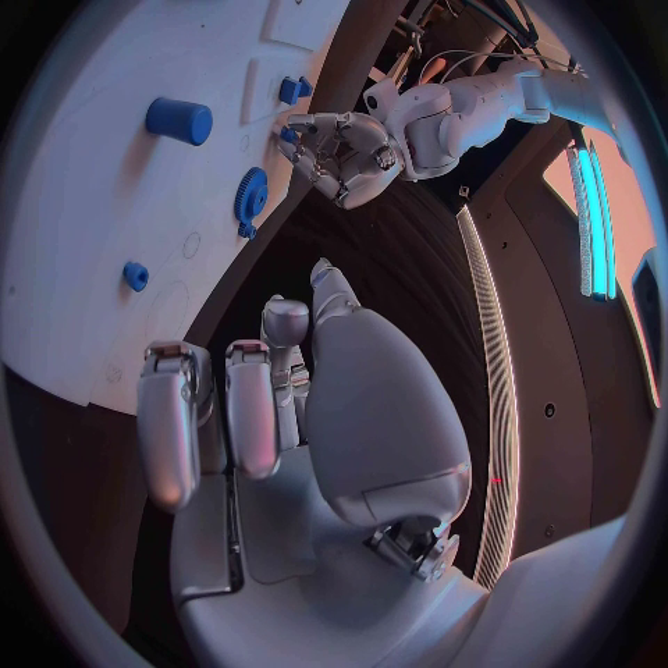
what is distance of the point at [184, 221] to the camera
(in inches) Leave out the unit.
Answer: 4.8
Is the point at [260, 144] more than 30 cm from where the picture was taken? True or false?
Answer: False.
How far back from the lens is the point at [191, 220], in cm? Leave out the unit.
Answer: 13.0
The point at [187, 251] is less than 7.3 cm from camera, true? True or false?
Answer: False.
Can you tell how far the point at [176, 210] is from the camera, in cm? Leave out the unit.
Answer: 10.6
